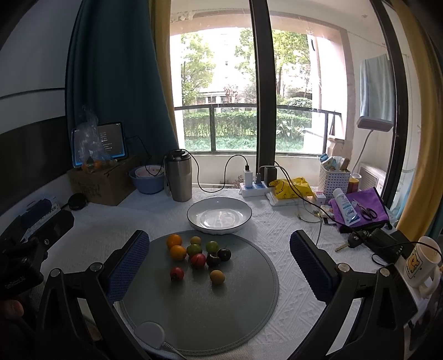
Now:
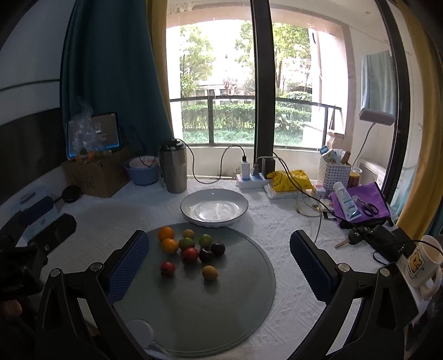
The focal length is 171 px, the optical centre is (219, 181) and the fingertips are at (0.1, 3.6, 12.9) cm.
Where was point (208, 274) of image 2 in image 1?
[216, 278]
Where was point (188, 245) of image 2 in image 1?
[196, 251]
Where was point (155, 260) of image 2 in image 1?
[164, 265]
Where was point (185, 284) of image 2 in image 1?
[194, 288]
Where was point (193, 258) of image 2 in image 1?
[201, 264]
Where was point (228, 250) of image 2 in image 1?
[234, 256]
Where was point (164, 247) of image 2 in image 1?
[173, 253]
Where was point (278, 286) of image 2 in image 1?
[281, 288]
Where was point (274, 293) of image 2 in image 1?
[278, 294]
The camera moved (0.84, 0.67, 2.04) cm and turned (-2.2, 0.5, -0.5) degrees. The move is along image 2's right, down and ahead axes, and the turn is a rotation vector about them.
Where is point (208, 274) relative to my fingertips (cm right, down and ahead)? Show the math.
Match in image 1: (216, 278)
Lens distortion: too large to triangulate
Estimated depth ≈ 25.8 cm
Right of the camera ≈ -1.7 cm
Down from the camera ≈ 15.8 cm
From the fingertips = (right, down, depth) − fingertips = (-1.7, 15.8, 25.8) − (0.1, 3.6, 12.9) = (-1.8, 12.2, 12.9) cm
Is that point where the fingertips would close? no
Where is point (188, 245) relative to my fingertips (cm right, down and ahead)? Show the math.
Match in image 1: (196, 251)
Lens distortion: small
With the camera's turn undone = (196, 251) rotated by (2.2, -0.5, 0.5) degrees = (194, 243)
Shift in x = 194 − 188 = 6 px, too small to triangulate
Estimated depth ≈ 31.9 cm
Right of the camera ≈ -6.0 cm
Down from the camera ≈ 12.7 cm
From the fingertips = (right, down, depth) − fingertips = (-6.0, 12.7, 31.9) − (0.1, 3.6, 12.9) = (-6.1, 9.1, 19.0) cm
Is that point where the fingertips would close? no
